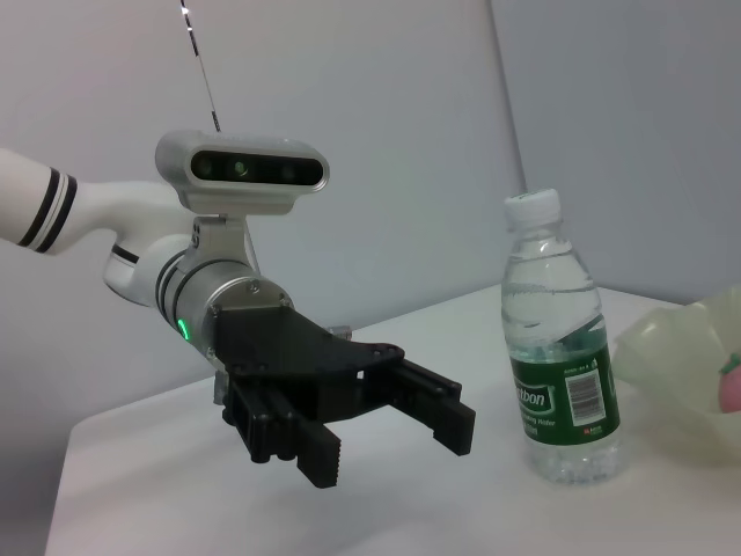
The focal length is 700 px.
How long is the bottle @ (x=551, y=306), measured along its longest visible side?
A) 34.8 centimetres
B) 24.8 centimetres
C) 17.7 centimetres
C) 17.7 centimetres
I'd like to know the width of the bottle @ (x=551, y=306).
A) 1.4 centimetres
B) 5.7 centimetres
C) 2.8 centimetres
B) 5.7 centimetres
